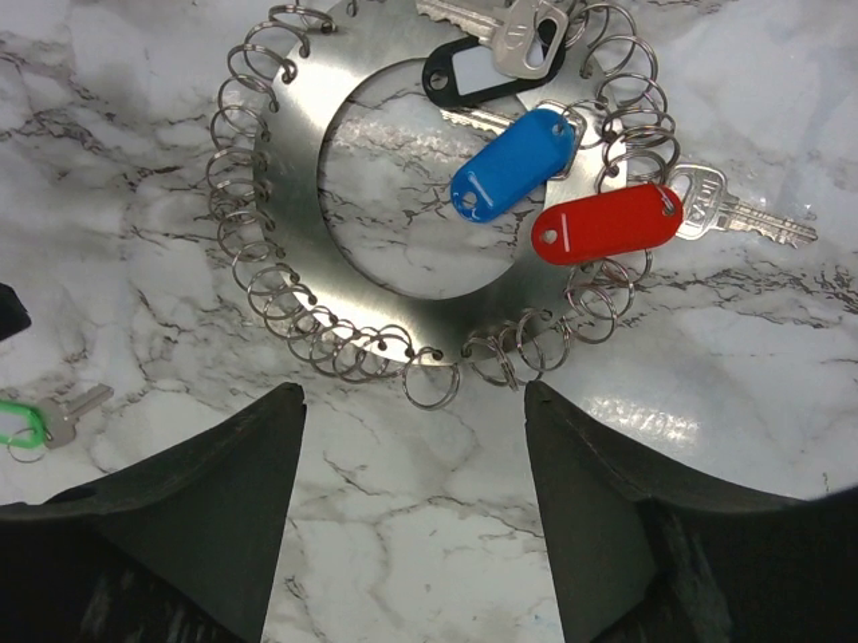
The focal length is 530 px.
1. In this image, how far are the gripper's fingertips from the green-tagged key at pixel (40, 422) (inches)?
8.8 in
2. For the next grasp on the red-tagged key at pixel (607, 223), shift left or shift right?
Right
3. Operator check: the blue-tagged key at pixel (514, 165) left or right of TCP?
Right
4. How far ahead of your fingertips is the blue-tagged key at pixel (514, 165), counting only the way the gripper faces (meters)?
0.078 m
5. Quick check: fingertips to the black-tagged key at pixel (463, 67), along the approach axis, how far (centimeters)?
10.3 cm
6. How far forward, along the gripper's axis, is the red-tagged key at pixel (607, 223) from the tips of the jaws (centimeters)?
5.6 cm
